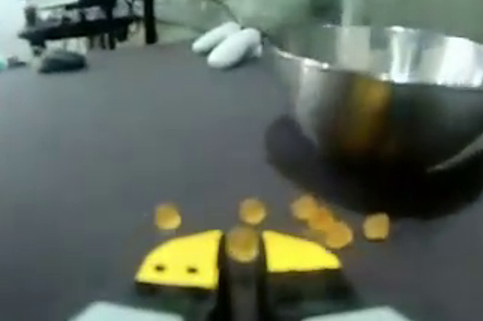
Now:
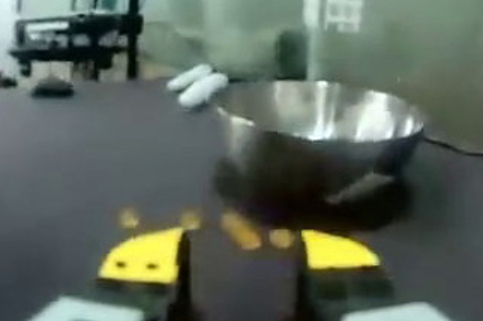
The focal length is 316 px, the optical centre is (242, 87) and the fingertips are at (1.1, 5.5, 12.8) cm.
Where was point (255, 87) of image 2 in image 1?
[316, 30]
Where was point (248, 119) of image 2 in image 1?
[321, 61]
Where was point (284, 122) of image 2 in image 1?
[356, 69]
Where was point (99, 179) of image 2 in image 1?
[123, 160]
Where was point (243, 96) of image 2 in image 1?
[301, 42]
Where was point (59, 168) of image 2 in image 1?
[72, 151]
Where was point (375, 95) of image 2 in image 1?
[450, 41]
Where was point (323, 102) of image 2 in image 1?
[397, 48]
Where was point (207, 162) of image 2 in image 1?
[256, 127]
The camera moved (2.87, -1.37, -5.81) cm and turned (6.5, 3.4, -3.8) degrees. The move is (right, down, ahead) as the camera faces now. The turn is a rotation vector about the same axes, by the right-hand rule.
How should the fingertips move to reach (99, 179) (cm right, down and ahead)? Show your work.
In image 1: (123, 160)
Lens distortion: too large to triangulate
Estimated depth ≈ 28.4 cm
Right of the camera ≈ -14.3 cm
Down from the camera ≈ 9.2 cm
Offset = (right, down, depth) - fingertips = (-14.3, 9.2, 28.4) - (1.1, 5.5, 12.8) = (-15.4, 3.7, 15.6) cm
Is that point where the fingertips would close? no
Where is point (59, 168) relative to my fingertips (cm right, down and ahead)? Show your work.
In image 1: (72, 151)
Lens distortion: too large to triangulate
Estimated depth ≈ 29.1 cm
Right of the camera ≈ -19.8 cm
Down from the camera ≈ 8.8 cm
Offset = (right, down, depth) - fingertips = (-19.8, 8.8, 29.1) - (1.1, 5.5, 12.8) = (-20.9, 3.3, 16.3) cm
Is that point where the fingertips would close? no
